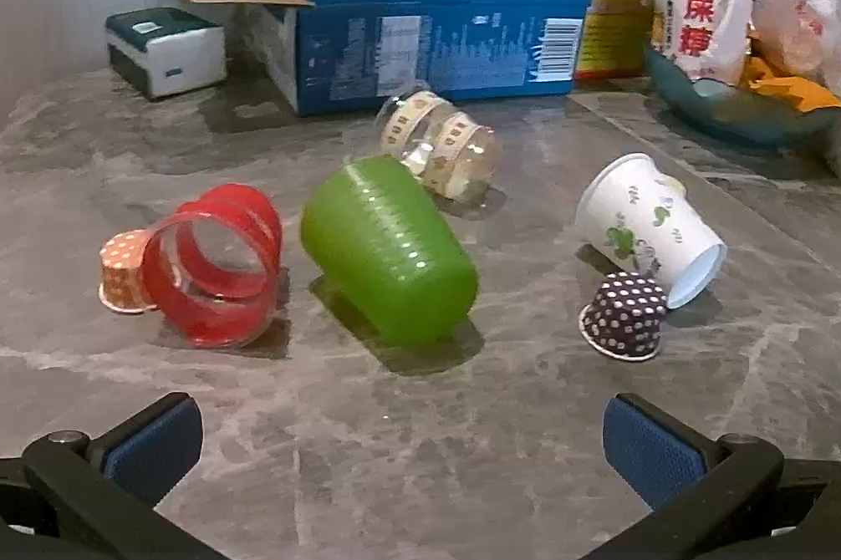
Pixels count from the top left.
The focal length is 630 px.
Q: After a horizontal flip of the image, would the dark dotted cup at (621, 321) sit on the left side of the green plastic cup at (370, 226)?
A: yes
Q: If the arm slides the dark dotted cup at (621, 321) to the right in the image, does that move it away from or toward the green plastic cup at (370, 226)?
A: away from
